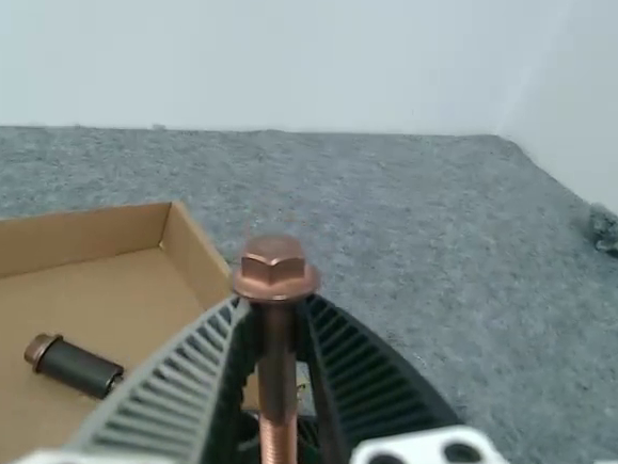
What distance separates the copper bolt @ x=272, y=276 from the camera?
1) 5.2 centimetres
2) 10.5 centimetres
2)
What distance separates the spot at x=145, y=339 from the camera?
1) 128.3 centimetres
2) 59.2 centimetres
3) 27.4 centimetres
3)
What distance separates the spot at x=386, y=452 from the camera?
1) 7.1 centimetres
2) 12.2 centimetres
3) 36.0 centimetres
4) 20.9 centimetres
1)
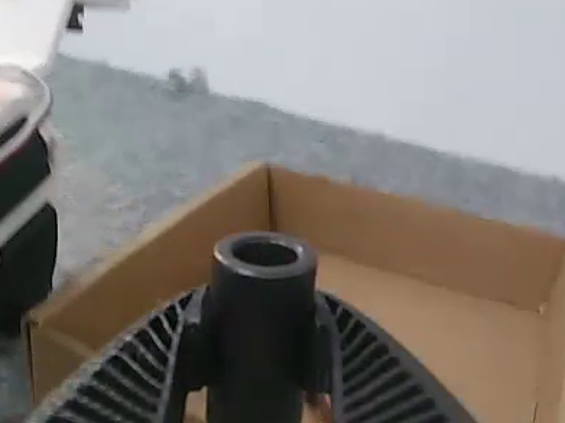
What distance separates the black sleeve @ x=260, y=403 from the camera?
1) 1.3 centimetres
2) 5.6 centimetres
3) 11.7 centimetres
4) 2.7 centimetres
3)
What distance separates the spot at x=80, y=420 from the camera?
1) 8.6 centimetres
2) 5.3 centimetres
1)
What distance separates the spot at x=155, y=234 from the camera?
1) 212.3 centimetres
2) 24.6 centimetres
3) 103.5 centimetres
4) 50.5 centimetres
2)
